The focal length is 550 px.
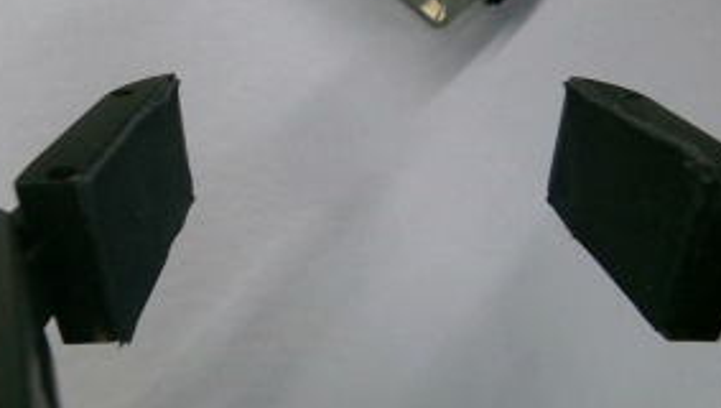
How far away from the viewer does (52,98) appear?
0.176 m

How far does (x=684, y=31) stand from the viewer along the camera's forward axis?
0.740 feet

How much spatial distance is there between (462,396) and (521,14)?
0.143 metres

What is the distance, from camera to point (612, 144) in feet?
0.312

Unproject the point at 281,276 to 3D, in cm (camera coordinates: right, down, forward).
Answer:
(-2.4, 2.2, 17.1)

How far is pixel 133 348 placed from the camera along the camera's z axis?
6.23 inches

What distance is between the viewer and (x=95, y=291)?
0.079 metres

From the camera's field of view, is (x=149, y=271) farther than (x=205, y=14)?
No

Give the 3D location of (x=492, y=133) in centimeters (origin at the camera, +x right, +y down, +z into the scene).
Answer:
(4.7, -2.5, 19.7)

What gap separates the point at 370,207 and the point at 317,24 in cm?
7.2

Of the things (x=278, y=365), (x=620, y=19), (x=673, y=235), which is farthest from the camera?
(x=620, y=19)

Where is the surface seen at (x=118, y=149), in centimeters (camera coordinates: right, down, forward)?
(-3.7, -0.8, 8.2)

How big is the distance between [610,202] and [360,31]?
13.0 centimetres

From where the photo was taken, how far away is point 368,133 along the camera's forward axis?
190 mm

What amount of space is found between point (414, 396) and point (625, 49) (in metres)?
0.156

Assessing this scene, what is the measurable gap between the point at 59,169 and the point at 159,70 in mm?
121

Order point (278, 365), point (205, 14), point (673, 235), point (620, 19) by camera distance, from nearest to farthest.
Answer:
point (673, 235) → point (278, 365) → point (205, 14) → point (620, 19)

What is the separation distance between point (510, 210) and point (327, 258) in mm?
65

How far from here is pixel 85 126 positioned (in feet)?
0.283

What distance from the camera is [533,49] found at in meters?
0.211

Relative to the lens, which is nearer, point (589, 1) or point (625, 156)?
point (625, 156)

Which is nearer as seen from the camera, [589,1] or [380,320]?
[380,320]

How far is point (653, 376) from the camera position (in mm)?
182
